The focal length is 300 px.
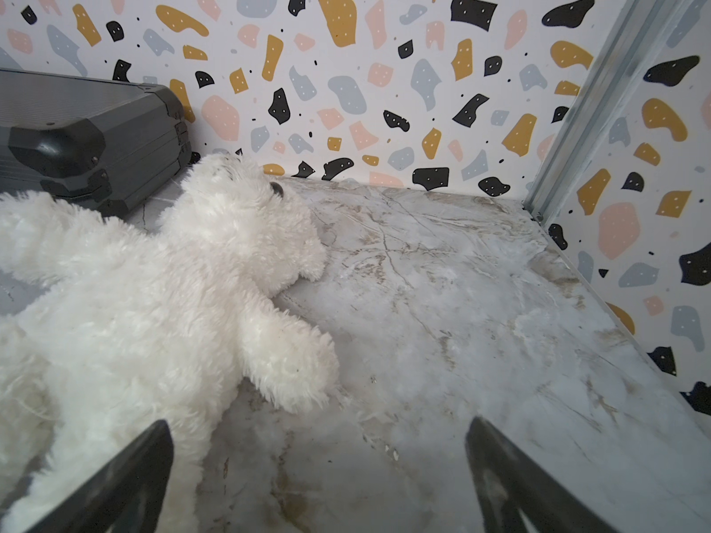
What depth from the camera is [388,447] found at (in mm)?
187

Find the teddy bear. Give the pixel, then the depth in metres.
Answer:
(154, 300), 0.142 metres

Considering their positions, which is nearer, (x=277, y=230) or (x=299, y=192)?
(x=277, y=230)

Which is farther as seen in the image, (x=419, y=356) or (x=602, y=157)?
(x=602, y=157)

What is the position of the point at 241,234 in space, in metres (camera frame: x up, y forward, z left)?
(0.020, 0.196, 0.079)

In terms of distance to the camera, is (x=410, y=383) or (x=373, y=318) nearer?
(x=410, y=383)

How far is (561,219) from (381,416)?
423mm

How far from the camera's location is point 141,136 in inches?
11.99

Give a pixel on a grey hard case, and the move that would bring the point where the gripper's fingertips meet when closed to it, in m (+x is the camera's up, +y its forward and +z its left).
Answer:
(16, 133), offset (0.154, 0.124, 0.272)

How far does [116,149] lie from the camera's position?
10.66 inches

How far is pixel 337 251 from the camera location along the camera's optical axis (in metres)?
0.321

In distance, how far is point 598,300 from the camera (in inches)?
12.73

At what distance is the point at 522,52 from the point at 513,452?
0.461 meters

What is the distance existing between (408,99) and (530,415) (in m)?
0.375

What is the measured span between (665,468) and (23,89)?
2.120 feet

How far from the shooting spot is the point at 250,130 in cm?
44.1

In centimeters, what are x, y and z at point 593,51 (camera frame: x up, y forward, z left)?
(24.6, 40.1, -28.6)

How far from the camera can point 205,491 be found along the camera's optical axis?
152mm

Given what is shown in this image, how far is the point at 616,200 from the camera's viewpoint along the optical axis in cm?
40.1
